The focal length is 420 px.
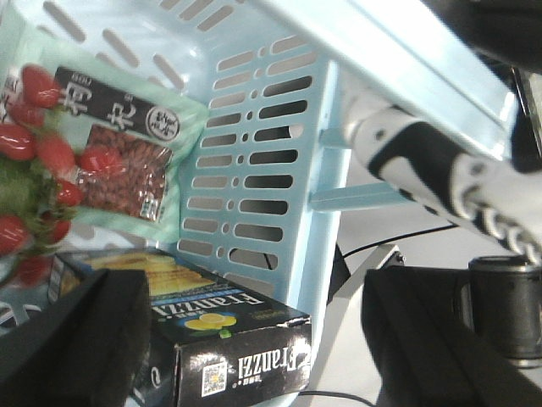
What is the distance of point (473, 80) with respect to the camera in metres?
0.14

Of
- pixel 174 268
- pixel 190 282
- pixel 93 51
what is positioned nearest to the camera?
pixel 190 282

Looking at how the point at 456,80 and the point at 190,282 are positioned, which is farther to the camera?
the point at 190,282

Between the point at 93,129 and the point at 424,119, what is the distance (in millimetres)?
223

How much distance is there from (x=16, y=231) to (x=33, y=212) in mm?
13

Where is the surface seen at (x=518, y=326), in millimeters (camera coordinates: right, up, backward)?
(226, -123, -368)

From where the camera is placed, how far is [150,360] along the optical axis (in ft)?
0.65

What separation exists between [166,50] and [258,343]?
0.794 feet

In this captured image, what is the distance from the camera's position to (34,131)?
0.25 m

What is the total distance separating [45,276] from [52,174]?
6.9cm

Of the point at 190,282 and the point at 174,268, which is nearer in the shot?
the point at 190,282

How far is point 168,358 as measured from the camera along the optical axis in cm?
18.2

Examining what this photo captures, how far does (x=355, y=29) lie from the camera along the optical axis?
0.345ft

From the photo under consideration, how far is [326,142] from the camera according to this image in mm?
263

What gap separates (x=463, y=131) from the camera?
0.14 m

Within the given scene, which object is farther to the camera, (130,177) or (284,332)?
(130,177)

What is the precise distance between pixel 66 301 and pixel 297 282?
18.6 cm

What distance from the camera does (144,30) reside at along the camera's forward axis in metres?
0.32

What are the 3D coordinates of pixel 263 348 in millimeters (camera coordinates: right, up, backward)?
(1, -79, -203)

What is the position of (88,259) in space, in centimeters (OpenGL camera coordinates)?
(-11.0, -4.8, -26.9)

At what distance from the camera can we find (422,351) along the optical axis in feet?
0.26

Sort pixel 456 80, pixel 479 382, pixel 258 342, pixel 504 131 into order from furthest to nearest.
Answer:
pixel 258 342 > pixel 504 131 > pixel 456 80 > pixel 479 382

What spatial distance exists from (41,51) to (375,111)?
22.0 centimetres
